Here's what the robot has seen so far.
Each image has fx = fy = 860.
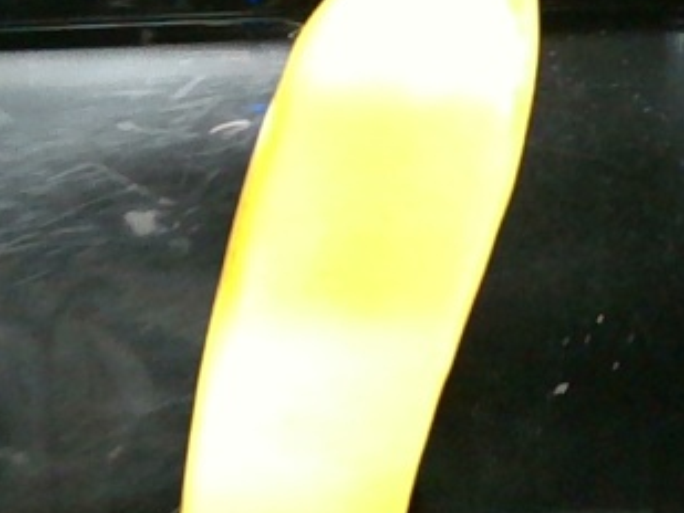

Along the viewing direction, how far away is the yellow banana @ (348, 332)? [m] 0.12 meters
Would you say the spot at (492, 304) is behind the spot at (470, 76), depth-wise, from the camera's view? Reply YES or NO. YES
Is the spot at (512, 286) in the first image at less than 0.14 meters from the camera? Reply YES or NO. NO
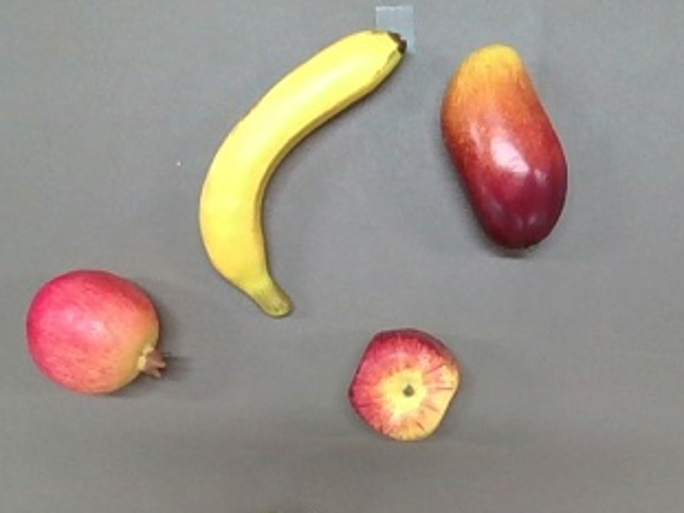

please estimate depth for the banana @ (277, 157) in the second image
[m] 0.54 meters
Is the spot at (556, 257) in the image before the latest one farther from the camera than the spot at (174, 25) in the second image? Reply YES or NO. NO
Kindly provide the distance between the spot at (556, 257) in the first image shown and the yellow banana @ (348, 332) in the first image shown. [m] 0.15 meters
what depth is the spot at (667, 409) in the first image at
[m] 0.27 meters
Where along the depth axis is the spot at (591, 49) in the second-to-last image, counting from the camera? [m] 0.24 meters
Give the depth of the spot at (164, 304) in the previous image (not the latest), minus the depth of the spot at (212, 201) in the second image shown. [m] -0.29 meters
